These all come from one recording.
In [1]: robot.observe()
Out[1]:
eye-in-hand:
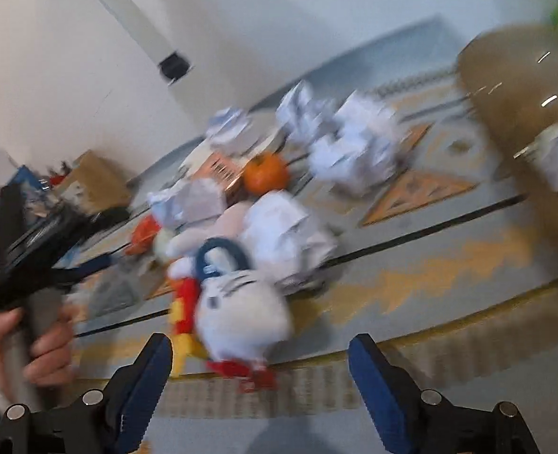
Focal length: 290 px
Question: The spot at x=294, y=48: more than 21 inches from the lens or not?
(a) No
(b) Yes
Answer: (a) No

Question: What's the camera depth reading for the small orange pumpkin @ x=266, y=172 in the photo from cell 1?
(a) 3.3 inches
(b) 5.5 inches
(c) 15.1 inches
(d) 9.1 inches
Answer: (d) 9.1 inches

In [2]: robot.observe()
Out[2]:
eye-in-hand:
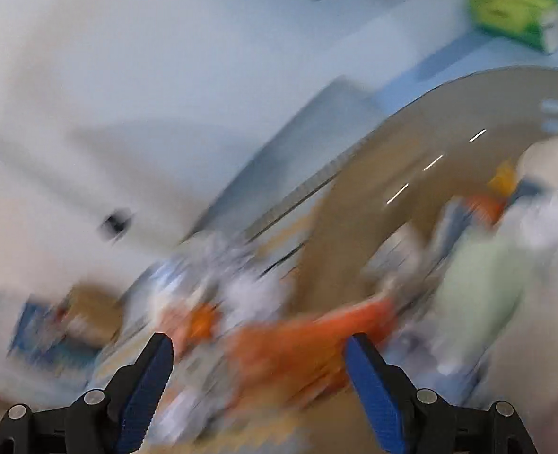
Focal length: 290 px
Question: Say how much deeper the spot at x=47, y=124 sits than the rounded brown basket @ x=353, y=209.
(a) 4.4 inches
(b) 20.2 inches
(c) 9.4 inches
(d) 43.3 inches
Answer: (a) 4.4 inches

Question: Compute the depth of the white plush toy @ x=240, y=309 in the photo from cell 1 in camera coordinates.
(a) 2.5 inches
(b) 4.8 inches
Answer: (b) 4.8 inches

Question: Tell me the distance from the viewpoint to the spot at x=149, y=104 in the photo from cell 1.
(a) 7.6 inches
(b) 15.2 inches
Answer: (b) 15.2 inches

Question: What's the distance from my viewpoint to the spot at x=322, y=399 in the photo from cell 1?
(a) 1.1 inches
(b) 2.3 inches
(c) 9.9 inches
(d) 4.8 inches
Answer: (d) 4.8 inches

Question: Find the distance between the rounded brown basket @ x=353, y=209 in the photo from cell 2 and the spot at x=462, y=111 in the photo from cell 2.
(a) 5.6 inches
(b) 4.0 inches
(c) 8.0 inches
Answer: (b) 4.0 inches

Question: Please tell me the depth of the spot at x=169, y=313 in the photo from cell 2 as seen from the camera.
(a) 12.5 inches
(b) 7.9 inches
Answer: (a) 12.5 inches

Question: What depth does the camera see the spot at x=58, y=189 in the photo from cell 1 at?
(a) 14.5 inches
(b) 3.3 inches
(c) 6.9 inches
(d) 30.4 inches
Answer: (a) 14.5 inches

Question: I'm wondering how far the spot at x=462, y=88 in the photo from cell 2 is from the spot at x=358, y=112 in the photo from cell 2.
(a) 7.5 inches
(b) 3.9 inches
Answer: (a) 7.5 inches

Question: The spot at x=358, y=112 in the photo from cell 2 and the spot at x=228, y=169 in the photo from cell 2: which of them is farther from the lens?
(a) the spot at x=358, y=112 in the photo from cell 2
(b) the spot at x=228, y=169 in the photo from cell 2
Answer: (b) the spot at x=228, y=169 in the photo from cell 2

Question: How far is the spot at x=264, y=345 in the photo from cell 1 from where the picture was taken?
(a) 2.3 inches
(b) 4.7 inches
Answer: (b) 4.7 inches

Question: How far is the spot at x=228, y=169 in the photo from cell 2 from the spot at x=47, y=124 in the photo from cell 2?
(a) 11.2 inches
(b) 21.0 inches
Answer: (a) 11.2 inches

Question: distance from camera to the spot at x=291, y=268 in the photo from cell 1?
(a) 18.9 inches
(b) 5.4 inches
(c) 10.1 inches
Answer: (b) 5.4 inches

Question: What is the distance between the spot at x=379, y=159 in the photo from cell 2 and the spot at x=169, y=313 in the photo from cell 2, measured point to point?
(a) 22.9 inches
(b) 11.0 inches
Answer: (b) 11.0 inches

